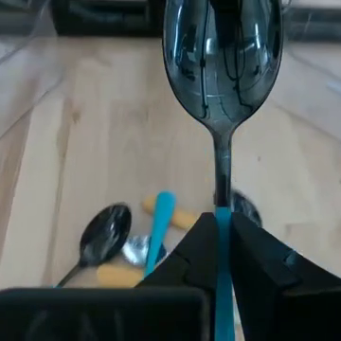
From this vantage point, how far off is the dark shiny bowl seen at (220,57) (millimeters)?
107 mm.

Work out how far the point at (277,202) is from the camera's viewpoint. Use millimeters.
333 mm.

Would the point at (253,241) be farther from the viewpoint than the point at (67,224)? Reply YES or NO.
NO.

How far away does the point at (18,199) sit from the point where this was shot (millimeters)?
324 mm.

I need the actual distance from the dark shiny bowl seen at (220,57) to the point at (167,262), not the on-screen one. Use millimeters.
74 mm.

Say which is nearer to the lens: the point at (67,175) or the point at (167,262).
The point at (167,262).

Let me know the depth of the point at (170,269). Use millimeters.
65 mm.

